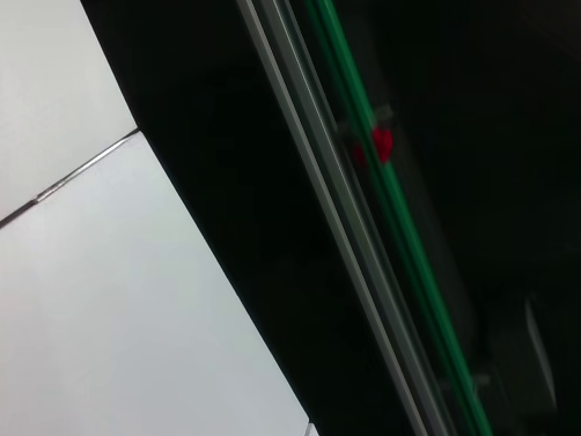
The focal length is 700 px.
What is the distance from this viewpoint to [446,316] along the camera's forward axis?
2.158 m

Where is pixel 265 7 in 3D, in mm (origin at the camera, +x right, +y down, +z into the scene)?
(-64, -541, 1821)

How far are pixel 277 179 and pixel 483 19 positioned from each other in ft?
2.529

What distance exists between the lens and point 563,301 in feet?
7.835

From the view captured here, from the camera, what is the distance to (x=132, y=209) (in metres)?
0.652

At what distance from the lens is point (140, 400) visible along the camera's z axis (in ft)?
1.832

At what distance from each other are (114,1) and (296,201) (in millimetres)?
815

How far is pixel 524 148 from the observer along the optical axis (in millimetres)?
2203

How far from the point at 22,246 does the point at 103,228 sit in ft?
0.321

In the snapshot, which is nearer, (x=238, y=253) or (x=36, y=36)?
(x=36, y=36)

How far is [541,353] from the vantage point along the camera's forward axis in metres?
2.344

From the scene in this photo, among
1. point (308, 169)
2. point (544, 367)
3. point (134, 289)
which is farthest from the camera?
point (544, 367)

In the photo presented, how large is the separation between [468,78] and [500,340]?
2.811 feet

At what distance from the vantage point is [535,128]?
85.52 inches

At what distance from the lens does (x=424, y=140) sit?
225.6 centimetres

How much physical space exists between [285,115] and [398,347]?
78.5cm

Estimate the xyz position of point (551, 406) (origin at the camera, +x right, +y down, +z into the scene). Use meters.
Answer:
(0.866, 0.628, 2.366)

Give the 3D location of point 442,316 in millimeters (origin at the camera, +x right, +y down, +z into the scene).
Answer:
(461, 299, 2146)

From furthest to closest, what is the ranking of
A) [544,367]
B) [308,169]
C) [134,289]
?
[544,367] > [308,169] > [134,289]

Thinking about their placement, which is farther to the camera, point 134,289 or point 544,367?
point 544,367

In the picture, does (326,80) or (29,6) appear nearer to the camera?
(29,6)

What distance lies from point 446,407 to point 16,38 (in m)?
2.024

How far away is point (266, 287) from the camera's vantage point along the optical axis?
2.400m
